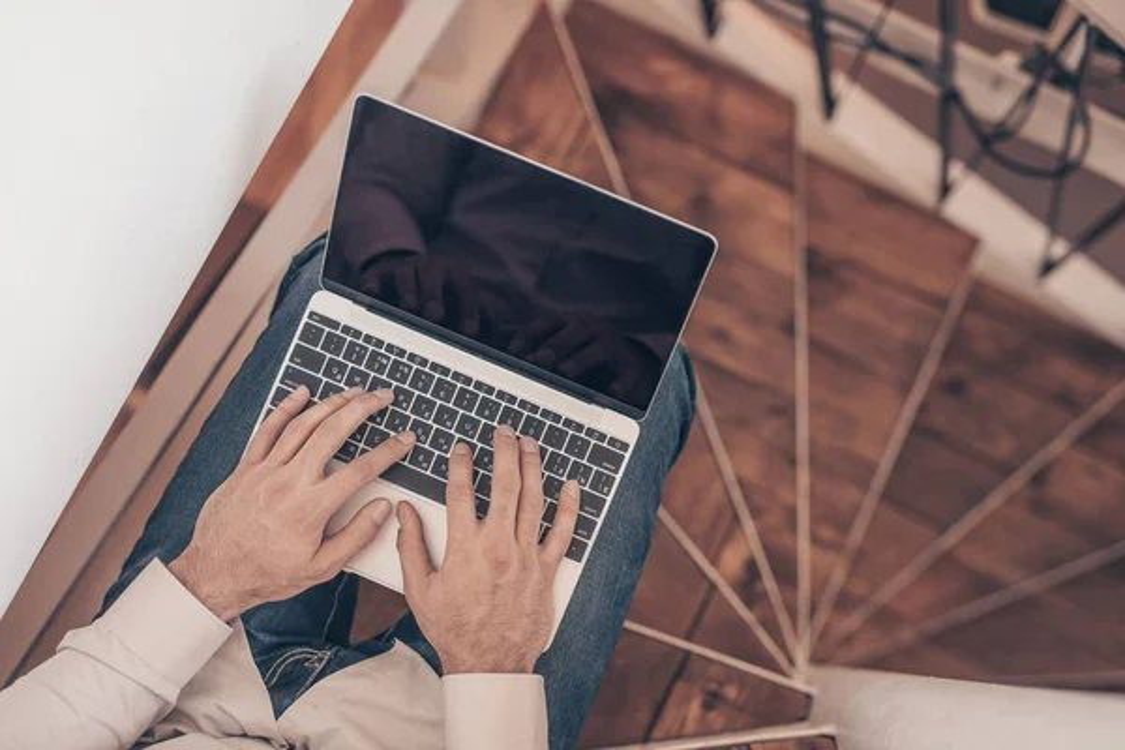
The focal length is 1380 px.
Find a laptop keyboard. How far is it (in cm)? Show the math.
Location: (450, 420)
Opposite edges: (293, 353), (612, 492)
Size in pixels = √((612 - 293)² + (492 - 353)²) = 348 px
Real size ≈ 26.2 cm
Depth = focal length · real size / size in pixels = 1380 · 26.2 / 348 = 103.9 cm
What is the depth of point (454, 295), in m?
1.036
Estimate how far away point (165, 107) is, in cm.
89.3
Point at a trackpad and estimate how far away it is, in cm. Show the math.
Location: (385, 542)
Opposite edges: (329, 531), (445, 525)
Size in pixels = √((445 - 329)² + (531 - 525)²) = 116 px
Real size ≈ 8.7 cm
Depth = focal length · real size / size in pixels = 1380 · 8.7 / 116 = 103.5 cm
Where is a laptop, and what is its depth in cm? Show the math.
Location: (490, 321)
Opposite edges: (377, 100), (595, 546)
Size in pixels = √((595 - 377)² + (546 - 100)²) = 496 px
Real size ≈ 36.9 cm
Depth = focal length · real size / size in pixels = 1380 · 36.9 / 496 = 102.7 cm
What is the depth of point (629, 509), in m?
1.128
